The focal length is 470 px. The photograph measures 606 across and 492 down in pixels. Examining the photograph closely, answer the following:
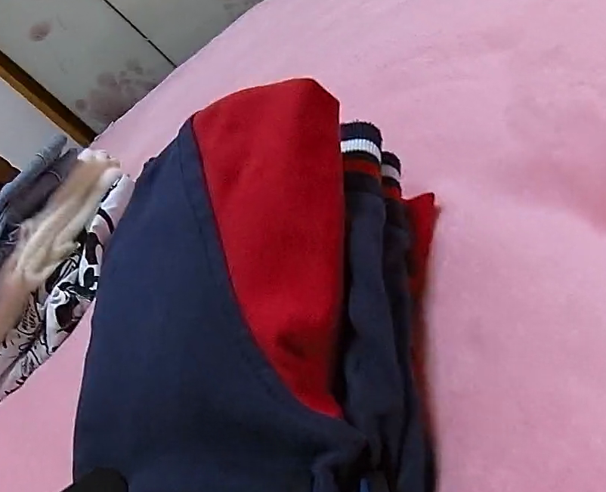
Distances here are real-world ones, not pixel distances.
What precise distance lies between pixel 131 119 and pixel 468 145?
116.3 cm

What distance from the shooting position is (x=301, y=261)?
0.128m

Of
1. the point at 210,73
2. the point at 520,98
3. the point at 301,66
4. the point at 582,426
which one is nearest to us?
the point at 582,426

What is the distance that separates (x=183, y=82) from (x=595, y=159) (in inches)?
38.23

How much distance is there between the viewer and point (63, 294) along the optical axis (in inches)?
16.03

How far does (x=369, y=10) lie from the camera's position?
0.448 m

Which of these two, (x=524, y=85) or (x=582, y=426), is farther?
(x=524, y=85)

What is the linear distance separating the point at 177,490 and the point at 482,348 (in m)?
0.104

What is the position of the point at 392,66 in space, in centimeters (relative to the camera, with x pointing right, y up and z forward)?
(5.8, 12.8, 30.2)

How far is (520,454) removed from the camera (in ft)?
0.307

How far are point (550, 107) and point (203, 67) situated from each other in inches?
33.65

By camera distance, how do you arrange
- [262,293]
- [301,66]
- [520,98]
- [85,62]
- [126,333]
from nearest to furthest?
[262,293], [126,333], [520,98], [301,66], [85,62]

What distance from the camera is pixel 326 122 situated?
0.156m

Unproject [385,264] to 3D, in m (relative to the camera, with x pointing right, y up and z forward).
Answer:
(0.026, -0.005, 0.145)

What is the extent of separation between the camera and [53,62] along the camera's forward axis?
1.974 m

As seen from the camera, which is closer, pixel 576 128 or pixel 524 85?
pixel 576 128

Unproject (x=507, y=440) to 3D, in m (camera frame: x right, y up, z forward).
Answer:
(0.051, -0.046, 0.098)

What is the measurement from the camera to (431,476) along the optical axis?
0.105 m

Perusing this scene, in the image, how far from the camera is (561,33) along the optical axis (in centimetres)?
20.9

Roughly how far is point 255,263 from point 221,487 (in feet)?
0.210

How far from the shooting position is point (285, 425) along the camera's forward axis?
0.348 feet

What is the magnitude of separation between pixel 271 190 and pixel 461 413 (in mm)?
83

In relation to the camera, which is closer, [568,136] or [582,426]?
[582,426]
